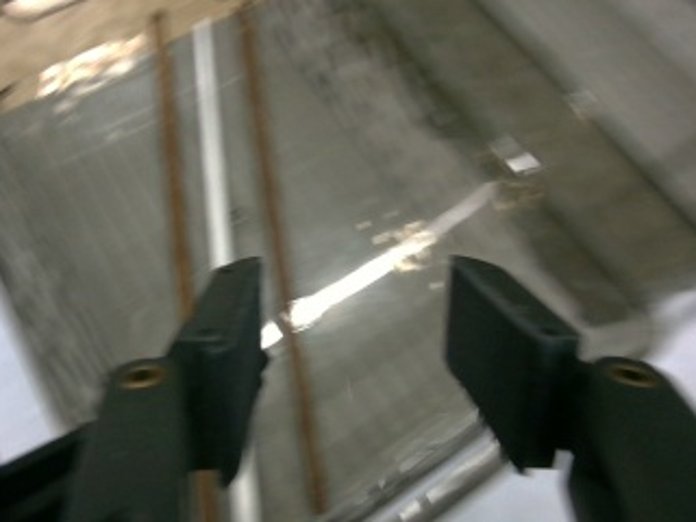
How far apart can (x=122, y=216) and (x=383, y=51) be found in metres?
0.154

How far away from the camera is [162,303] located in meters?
0.199

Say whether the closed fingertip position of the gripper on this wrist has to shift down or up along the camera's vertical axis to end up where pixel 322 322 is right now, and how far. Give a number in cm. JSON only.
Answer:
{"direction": "down", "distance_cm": 1.9}

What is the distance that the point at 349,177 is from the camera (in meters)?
0.231

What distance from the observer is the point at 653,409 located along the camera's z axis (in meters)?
0.063

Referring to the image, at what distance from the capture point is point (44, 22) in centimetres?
22.3

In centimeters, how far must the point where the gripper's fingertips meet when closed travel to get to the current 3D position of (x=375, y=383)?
9.5

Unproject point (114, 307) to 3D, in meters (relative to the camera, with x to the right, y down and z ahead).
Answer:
(-0.101, 0.020, 0.196)

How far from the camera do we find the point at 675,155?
25.5 centimetres

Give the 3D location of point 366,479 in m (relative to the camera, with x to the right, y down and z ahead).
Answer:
(0.007, 0.086, 0.185)

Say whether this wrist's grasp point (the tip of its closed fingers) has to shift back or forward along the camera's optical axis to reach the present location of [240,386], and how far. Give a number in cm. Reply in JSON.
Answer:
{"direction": "back", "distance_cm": 3.8}

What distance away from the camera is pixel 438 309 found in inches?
8.37

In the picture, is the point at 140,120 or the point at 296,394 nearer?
the point at 296,394

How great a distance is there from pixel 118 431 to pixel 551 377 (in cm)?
6.0

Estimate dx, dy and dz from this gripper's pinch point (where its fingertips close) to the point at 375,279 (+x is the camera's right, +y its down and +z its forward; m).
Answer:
(0.010, 0.001, 0.101)

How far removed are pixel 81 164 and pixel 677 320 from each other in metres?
0.289

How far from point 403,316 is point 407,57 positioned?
0.125m

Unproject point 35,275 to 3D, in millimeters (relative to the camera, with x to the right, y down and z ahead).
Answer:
(-109, 5, 158)

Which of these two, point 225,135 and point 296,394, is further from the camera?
point 225,135

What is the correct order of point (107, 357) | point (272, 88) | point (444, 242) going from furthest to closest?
1. point (272, 88)
2. point (444, 242)
3. point (107, 357)

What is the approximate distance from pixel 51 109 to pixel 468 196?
213 millimetres

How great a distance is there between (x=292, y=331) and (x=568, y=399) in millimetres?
141

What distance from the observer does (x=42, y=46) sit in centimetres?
23.1

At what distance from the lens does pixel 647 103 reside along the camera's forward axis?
26.6 centimetres

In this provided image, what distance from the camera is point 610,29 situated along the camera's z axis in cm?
28.3

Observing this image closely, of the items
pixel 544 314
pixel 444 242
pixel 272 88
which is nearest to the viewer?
pixel 544 314

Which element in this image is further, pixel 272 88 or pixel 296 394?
pixel 272 88
